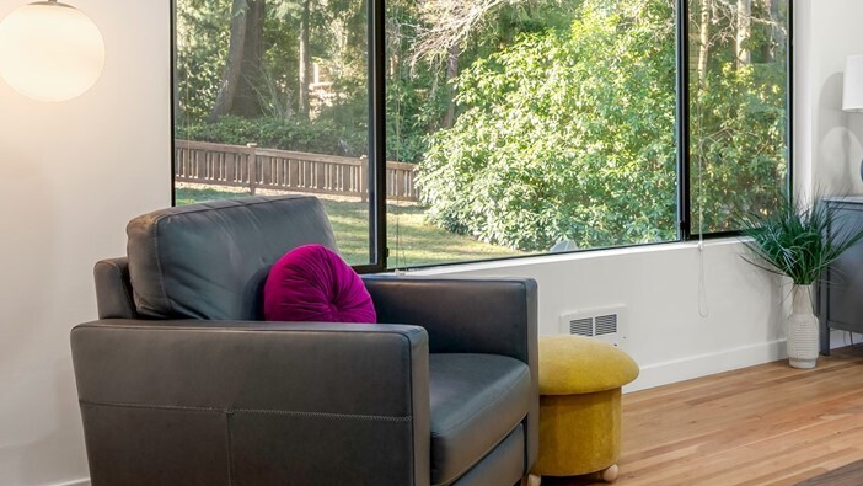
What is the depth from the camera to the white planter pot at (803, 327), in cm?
462.1
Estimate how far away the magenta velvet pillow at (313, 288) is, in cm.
248.4
